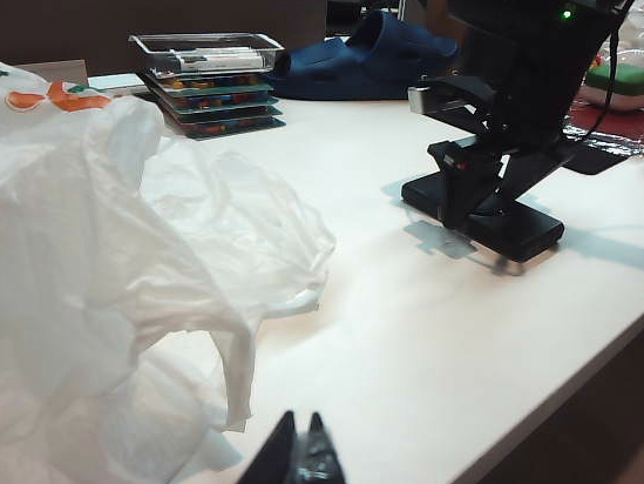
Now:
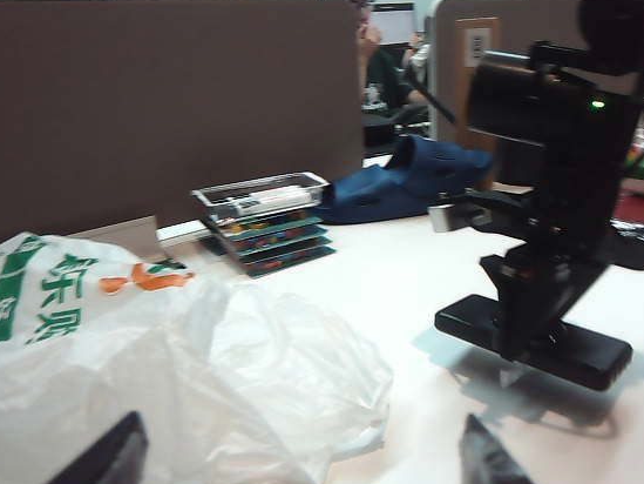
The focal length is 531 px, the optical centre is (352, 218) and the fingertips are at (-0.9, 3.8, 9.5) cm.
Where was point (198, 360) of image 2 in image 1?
[122, 183]
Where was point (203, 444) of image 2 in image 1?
[123, 272]
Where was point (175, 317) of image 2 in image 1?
[96, 133]
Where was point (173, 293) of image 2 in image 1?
[96, 113]
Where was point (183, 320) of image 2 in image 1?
[106, 138]
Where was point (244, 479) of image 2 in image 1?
[169, 312]
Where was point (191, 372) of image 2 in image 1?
[113, 195]
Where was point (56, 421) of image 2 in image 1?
out of view
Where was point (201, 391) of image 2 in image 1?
[123, 216]
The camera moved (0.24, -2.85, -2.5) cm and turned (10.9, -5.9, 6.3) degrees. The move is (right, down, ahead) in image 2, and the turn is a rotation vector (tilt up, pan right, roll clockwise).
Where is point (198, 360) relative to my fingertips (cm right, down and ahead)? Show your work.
In image 1: (122, 183)
Lens distortion: small
Without the rotation = (122, 183) rotated by (-10.9, 5.9, -6.3) degrees = (186, 306)
Parallax in y = 306 - 360 = -54 px
Pixels from centre = 306 - 218 = 88 px
Depth = (focal length * move down - pixels from centre * move ahead) / parallax = (531 * (-2.85) - 88 * (-2.5)) / (-54) = (-1513.35 - (-220)) / (-54) = -1293.35 / (-54) = 24.0 cm
Right of the camera = (x - centre x) * depth / focal length = (198 - 352) * 24.0 / 531 = -7.0 cm
Down from the camera = (y - centre y) * depth / focal length = (360 - 218) * 24.0 / 531 = 6.4 cm
From the fingertips = (right, down, depth) - fingertips = (-7.0, 6.4, 24.0) - (-0.9, 3.8, 9.5) = (-6.1, 2.6, 14.5) cm
Between the fingers? no
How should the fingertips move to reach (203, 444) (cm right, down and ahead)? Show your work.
In image 1: (123, 272)
Lens distortion: small
Without the rotation = (123, 272) rotated by (-10.9, 5.9, -6.3) degrees = (190, 396)
Parallax in y = 396 - 444 = -48 px
Pixels from centre = 396 - 218 = 178 px
Depth = (focal length * move down - pixels from centre * move ahead) / parallax = (531 * (-2.85) - 178 * (-2.5)) / (-48) = (-1513.35 - (-445)) / (-48) = -1068.35 / (-48) = 22.3 cm
Right of the camera = (x - centre x) * depth / focal length = (203 - 352) * 22.3 / 531 = -6.3 cm
Down from the camera = (y - centre y) * depth / focal length = (444 - 218) * 22.3 / 531 = 9.5 cm
From the fingertips = (right, down, depth) - fingertips = (-6.3, 9.5, 22.3) - (-0.9, 3.8, 9.5) = (-5.4, 5.7, 12.8) cm
Between the fingers? no
